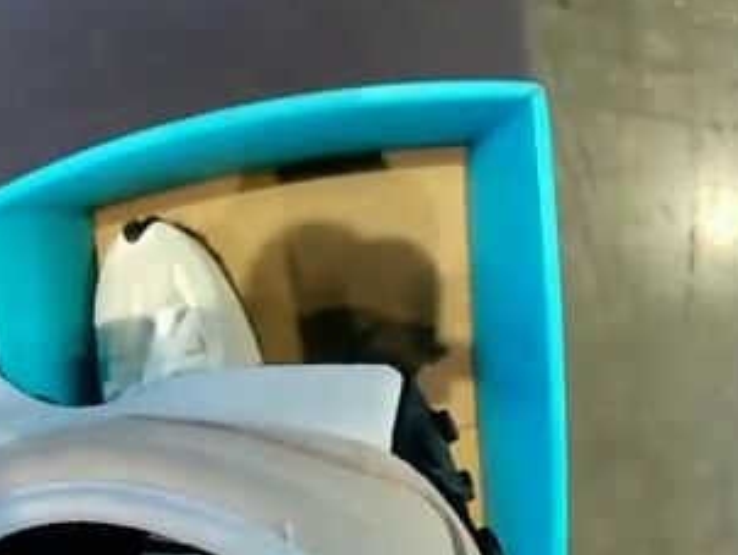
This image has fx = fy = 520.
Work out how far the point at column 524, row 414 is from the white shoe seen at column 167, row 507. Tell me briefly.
My estimate is 23.2 centimetres.
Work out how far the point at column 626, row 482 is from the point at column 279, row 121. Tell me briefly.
My estimate is 139.8 centimetres.
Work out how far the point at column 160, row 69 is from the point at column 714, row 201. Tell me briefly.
My estimate is 132.4 centimetres.
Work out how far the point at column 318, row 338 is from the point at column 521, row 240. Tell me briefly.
My estimate is 16.9 centimetres.
